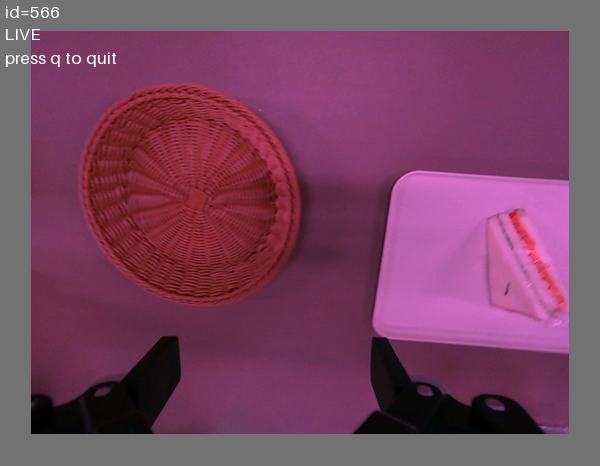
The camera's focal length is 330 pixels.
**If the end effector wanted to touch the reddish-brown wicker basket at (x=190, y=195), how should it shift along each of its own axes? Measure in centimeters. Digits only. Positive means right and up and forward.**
(-14.4, +6.1, +31.2)

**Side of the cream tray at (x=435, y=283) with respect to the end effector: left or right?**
right

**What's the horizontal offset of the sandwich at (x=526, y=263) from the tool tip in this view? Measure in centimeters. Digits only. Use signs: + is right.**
+30.2

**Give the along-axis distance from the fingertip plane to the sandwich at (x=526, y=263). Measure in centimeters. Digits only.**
25.0

